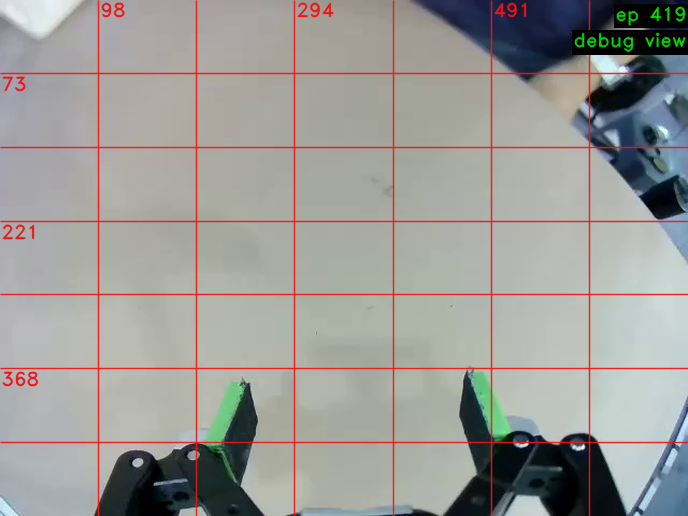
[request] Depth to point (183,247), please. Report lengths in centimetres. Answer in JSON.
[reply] {"answer_cm": 24.5}
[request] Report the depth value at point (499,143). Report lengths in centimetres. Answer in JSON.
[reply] {"answer_cm": 29.5}
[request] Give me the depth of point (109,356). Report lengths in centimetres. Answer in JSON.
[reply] {"answer_cm": 22.6}
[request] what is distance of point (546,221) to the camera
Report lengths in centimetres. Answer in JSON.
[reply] {"answer_cm": 29.1}
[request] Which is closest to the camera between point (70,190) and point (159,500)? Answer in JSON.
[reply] {"answer": "point (159,500)"}
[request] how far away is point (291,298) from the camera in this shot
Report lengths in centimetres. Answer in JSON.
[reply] {"answer_cm": 25.1}
